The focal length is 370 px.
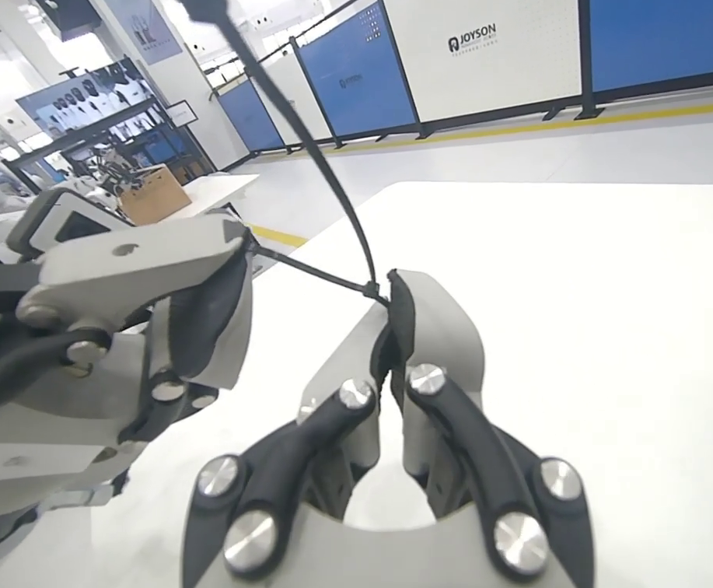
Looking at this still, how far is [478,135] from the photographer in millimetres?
2294

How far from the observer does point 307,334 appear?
39.7cm

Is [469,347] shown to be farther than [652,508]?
No

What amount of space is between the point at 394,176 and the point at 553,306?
2.204 m

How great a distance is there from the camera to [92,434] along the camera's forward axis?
124mm

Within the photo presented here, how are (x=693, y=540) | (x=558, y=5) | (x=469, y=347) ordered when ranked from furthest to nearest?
(x=558, y=5) → (x=693, y=540) → (x=469, y=347)

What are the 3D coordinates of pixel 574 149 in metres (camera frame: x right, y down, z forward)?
(1.108, -0.720, 1.642)

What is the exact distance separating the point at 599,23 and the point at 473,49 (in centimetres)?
71.6

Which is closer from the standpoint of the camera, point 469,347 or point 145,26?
point 469,347

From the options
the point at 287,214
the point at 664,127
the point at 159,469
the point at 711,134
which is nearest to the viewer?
the point at 159,469

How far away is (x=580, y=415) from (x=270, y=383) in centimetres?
27.4

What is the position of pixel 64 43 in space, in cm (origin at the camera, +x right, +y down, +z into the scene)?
(-310.3, -269.6, 424.0)

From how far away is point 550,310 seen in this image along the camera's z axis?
271 millimetres

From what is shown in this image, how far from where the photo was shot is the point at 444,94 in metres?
2.495

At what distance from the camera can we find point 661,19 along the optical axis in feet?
4.948

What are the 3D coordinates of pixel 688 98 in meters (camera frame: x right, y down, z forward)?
(1.663, -0.976, 1.569)

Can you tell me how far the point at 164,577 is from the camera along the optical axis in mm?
246

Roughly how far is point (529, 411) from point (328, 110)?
3.705 m

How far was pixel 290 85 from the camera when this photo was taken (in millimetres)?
3549

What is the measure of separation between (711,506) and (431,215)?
0.405 m

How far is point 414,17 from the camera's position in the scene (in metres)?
2.325

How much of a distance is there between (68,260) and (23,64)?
20.024ft

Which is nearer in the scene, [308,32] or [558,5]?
[558,5]
